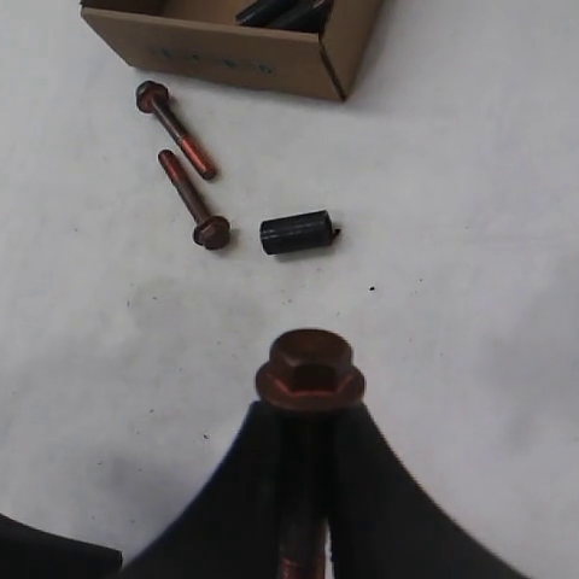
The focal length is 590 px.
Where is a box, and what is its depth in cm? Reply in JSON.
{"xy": [180, 36], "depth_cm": 31.1}
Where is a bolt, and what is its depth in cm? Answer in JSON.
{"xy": [152, 97], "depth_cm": 35.1}
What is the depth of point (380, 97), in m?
0.32
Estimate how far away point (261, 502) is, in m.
0.07
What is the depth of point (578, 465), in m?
0.24
